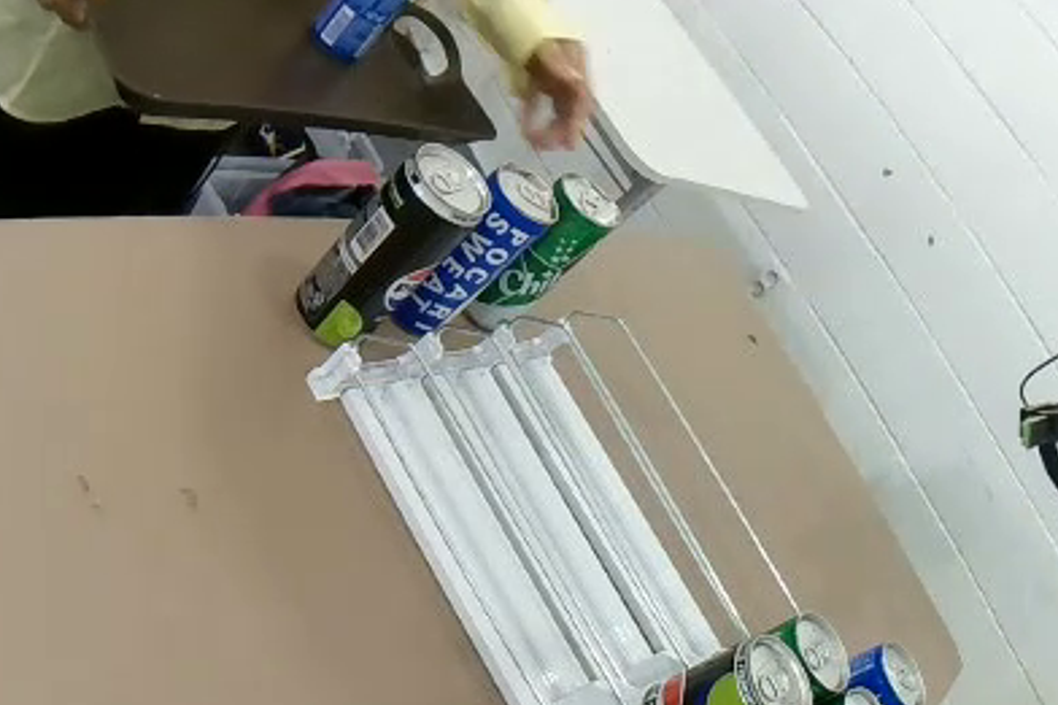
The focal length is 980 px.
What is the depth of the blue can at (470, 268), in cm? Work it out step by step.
Actual span ~ 12.7 cm
Opposite edges: (424, 333), (538, 176)
Apparent span = sqrt((538 - 424)**2 + (333 - 176)**2) = 194 px
Depth = focal length * actual span / apparent span = 980 * 12.7 / 194 = 64.2 cm
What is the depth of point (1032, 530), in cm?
187.7
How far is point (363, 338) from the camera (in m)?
0.607
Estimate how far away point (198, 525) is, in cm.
46.9
